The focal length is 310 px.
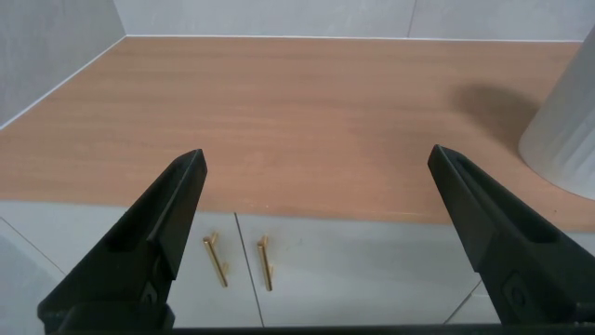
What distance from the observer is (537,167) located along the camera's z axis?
431mm

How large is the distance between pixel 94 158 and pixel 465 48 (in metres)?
0.912

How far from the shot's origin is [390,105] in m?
0.597

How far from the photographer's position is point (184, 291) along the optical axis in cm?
66.3

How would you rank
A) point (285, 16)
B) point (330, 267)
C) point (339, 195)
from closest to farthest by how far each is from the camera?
1. point (339, 195)
2. point (330, 267)
3. point (285, 16)

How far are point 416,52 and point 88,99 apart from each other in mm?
783

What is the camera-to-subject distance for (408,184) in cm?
43.5

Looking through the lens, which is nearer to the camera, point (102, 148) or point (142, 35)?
point (102, 148)

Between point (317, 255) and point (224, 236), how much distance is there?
0.155 m

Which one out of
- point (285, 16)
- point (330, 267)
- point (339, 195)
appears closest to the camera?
point (339, 195)

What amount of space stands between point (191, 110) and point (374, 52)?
19.79 inches

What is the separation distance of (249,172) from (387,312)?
0.481m

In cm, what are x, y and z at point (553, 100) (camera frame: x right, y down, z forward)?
(34.8, -9.5, 39.8)

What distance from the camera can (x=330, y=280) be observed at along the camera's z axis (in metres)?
0.573

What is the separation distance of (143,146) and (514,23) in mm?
947

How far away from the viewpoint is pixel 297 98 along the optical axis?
0.610 m

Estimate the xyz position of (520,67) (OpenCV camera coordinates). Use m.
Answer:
(0.547, -0.251, 0.720)

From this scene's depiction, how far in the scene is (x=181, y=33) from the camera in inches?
33.71

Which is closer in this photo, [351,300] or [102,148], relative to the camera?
[102,148]

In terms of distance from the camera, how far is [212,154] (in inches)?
18.85

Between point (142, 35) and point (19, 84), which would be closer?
point (19, 84)

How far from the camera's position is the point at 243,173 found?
449 millimetres

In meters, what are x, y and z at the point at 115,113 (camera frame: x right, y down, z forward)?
(-0.339, -0.107, 0.567)
